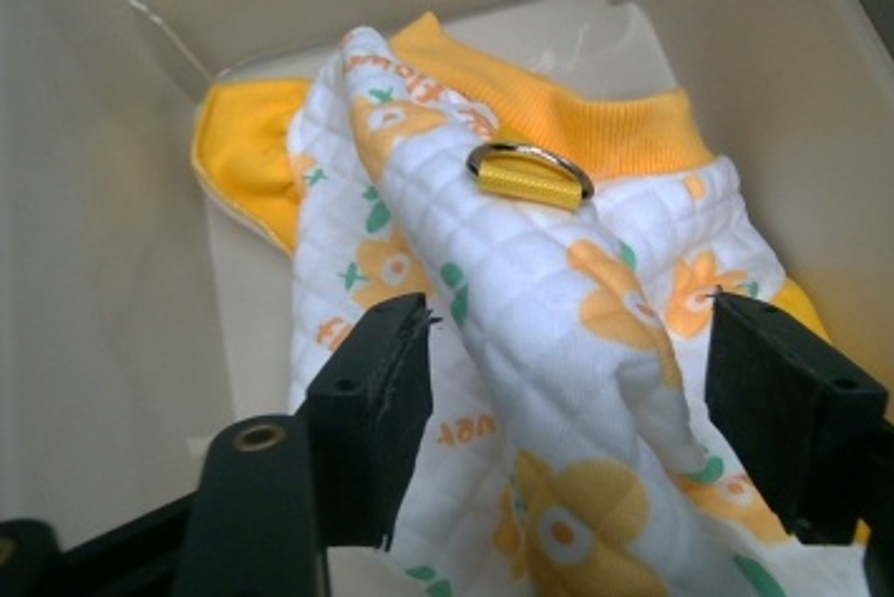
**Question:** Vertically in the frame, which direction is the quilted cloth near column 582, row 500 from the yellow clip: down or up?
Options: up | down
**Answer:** down

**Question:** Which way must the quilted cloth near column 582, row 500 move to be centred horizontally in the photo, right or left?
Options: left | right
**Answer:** left

